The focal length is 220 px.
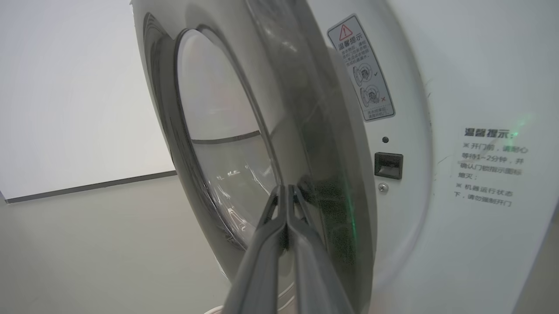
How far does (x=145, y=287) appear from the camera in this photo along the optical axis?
0.75 meters

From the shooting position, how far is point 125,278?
31.97 inches

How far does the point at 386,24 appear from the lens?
6.06 inches

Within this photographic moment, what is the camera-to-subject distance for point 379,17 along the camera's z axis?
0.16m

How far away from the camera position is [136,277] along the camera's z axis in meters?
0.81

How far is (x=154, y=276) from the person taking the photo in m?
0.78

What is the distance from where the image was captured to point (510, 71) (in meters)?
0.11

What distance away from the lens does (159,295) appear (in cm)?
70.6
